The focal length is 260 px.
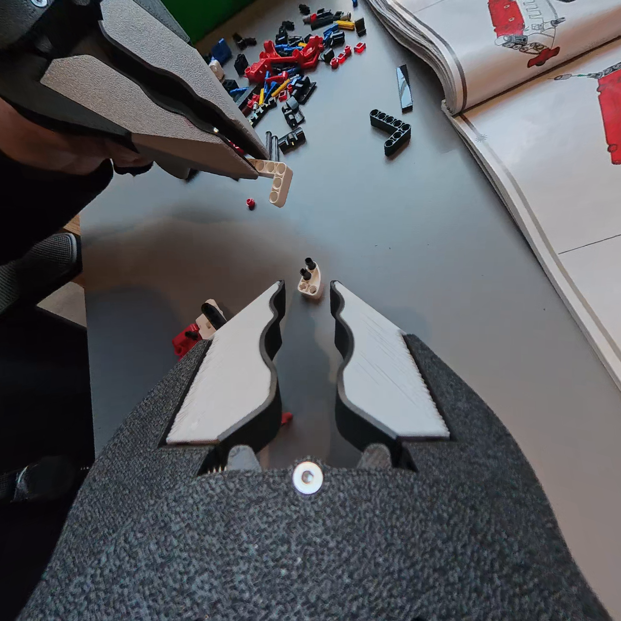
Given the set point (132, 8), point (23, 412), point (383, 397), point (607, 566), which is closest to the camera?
point (383, 397)

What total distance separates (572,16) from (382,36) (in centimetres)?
14.7

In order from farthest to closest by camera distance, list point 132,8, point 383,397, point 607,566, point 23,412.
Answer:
point 23,412 → point 132,8 → point 607,566 → point 383,397

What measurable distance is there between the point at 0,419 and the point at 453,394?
293mm

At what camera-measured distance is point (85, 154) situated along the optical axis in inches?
6.76

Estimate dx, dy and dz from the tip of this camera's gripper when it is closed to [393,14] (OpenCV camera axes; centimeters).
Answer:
(6.9, -23.1, 6.3)

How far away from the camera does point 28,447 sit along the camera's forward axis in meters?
0.190

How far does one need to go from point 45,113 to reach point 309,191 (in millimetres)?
152

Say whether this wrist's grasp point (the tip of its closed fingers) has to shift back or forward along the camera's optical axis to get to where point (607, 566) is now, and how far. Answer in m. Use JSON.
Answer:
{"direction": "back", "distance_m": 0.052}

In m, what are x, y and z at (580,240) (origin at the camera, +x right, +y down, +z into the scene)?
(0.139, -0.036, 0.134)

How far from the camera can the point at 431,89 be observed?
0.659 ft

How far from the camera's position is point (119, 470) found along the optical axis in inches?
2.20

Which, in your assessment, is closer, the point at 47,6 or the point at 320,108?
the point at 47,6

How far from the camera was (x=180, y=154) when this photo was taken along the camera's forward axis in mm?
141

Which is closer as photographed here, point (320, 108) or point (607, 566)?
point (607, 566)

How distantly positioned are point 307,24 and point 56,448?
0.465 metres

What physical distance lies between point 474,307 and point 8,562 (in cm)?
31.8

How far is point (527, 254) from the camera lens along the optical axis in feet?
0.473

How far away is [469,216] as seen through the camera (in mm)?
161

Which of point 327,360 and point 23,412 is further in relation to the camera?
point 23,412

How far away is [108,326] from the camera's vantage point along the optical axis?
24.1 centimetres

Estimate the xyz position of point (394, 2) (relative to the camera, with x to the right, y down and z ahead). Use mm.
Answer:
(69, -254, 215)

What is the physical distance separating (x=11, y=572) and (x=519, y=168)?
38.9 cm

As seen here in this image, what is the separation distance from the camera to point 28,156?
17.3cm

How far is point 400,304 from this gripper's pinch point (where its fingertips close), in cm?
5.7

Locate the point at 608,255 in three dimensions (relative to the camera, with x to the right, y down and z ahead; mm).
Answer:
(148, -27, 129)

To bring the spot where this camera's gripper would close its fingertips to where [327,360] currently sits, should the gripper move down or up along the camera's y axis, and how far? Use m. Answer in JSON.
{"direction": "down", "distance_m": 0.045}
